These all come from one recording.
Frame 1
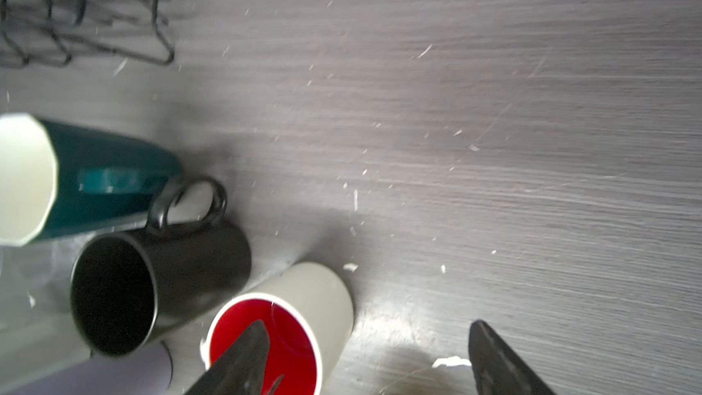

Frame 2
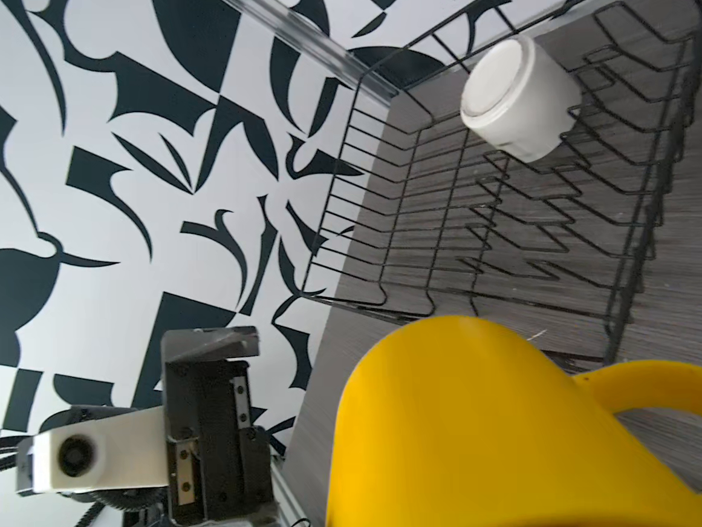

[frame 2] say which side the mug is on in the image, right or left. right
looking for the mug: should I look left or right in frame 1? left
